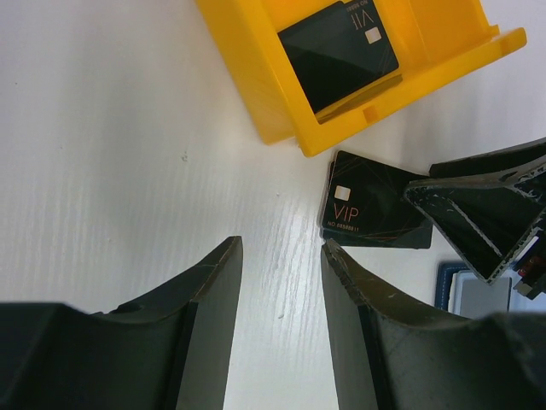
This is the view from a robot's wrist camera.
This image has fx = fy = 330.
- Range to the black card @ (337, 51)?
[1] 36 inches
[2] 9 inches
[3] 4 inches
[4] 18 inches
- [2] 9 inches
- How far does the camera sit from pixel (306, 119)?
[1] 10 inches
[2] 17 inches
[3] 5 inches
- [3] 5 inches
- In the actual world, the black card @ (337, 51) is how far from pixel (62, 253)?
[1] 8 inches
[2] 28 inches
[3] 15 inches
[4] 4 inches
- [1] 8 inches
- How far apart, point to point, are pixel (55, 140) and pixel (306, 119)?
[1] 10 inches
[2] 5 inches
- [2] 5 inches
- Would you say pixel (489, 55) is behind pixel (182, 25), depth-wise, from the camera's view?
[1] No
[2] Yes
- [1] No
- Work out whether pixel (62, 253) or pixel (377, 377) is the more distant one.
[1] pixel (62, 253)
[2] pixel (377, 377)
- [1] pixel (62, 253)
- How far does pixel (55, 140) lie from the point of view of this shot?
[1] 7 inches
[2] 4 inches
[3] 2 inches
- [1] 7 inches
